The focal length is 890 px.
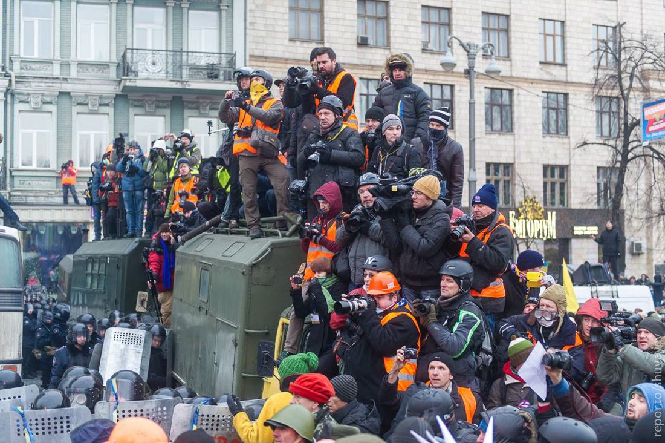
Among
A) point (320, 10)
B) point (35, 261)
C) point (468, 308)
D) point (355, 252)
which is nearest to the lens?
point (468, 308)

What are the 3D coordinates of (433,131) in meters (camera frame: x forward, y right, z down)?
(9.45, 1.08, -0.95)

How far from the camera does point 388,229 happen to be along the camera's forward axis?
8.03 meters

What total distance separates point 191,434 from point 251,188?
584 centimetres

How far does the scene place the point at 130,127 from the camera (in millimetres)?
31938

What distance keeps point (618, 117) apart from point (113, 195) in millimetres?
22751

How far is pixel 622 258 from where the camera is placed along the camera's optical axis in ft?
103

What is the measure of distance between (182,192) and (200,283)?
3.95 meters

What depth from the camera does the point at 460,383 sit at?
22.9 ft

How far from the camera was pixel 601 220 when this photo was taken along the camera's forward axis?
38625mm

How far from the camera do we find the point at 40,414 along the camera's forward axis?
6645mm

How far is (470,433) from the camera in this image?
5.97 metres

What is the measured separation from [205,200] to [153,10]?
1930 centimetres

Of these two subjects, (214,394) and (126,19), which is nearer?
(214,394)

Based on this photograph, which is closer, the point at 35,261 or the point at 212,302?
the point at 212,302

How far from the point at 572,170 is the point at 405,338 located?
33764 millimetres

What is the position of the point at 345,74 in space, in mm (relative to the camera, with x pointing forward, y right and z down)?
(10688, 156, -1761)

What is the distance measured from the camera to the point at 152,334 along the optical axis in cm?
1325

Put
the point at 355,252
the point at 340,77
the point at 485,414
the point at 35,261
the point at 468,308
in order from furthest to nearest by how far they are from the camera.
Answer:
the point at 35,261
the point at 340,77
the point at 355,252
the point at 468,308
the point at 485,414

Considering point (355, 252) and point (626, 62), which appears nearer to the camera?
point (355, 252)

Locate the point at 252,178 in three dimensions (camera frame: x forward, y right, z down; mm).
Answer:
(11297, -1017, -549)

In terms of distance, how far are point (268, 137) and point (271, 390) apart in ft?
11.2

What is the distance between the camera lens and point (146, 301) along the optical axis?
16.3 meters
